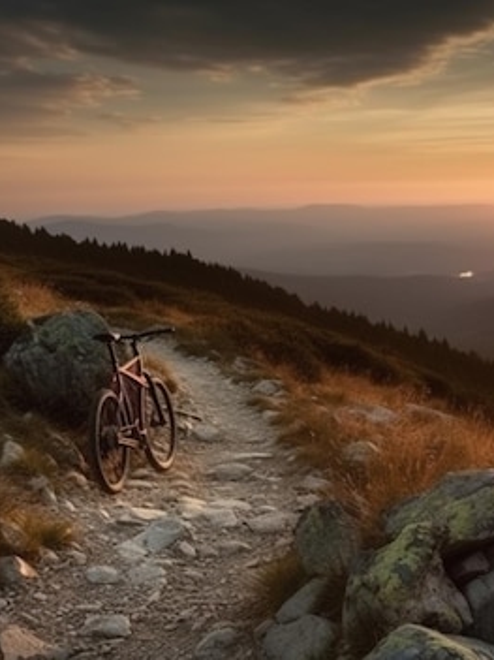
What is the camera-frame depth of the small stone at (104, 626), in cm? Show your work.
Edges: (83, 626), (132, 626)
Real size parallel to the image plane ≈ 38.4 cm
Size in the image = 132 − 83 = 49 px
Focal length ≈ 780 px
Distance = focal length × real size ÷ size in the image = 780 × 38.4 ÷ 49 = 611.3 cm
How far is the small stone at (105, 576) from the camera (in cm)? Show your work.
Edges: (84, 575), (121, 575)
Real size parallel to the image plane ≈ 33.3 cm
Size in the image = 121 − 84 = 37 px
Distance = focal length × real size ÷ size in the image = 780 × 33.3 ÷ 37 = 702.0 cm
